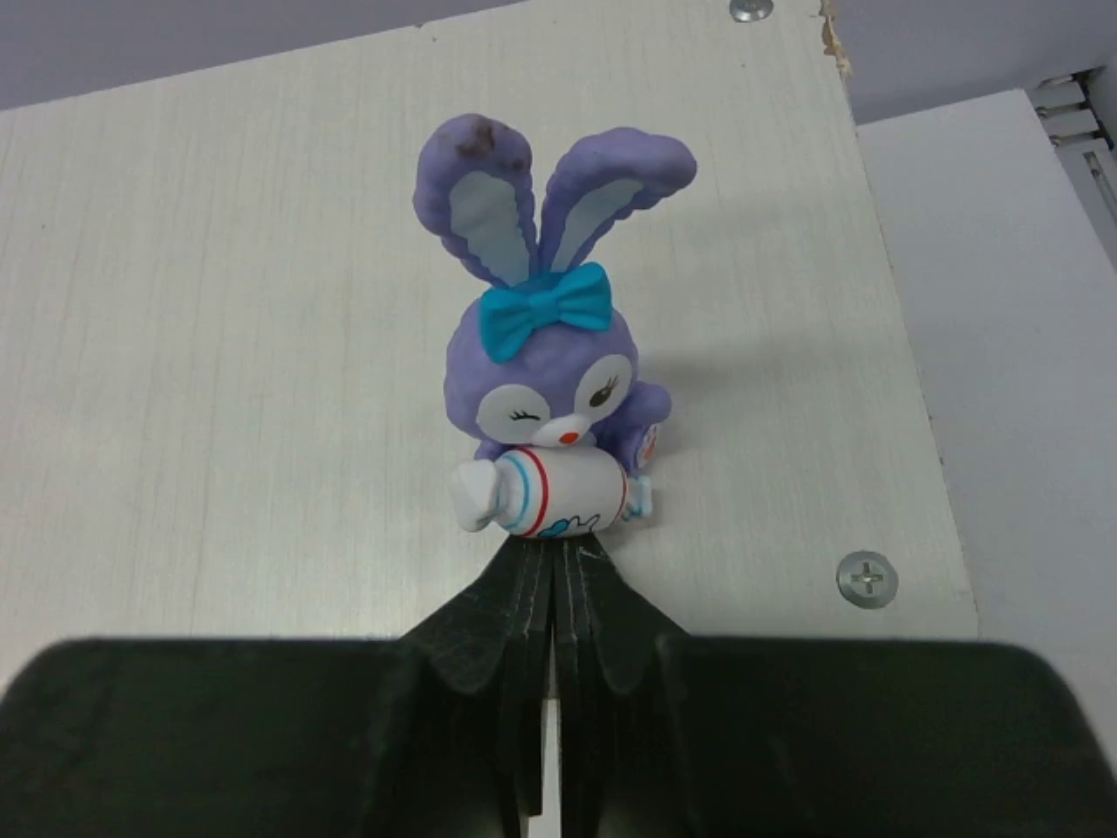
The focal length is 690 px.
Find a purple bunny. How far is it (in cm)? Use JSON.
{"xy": [541, 357], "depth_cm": 11.5}
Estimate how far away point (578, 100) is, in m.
0.193
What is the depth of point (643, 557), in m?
0.152
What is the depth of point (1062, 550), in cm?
44.8
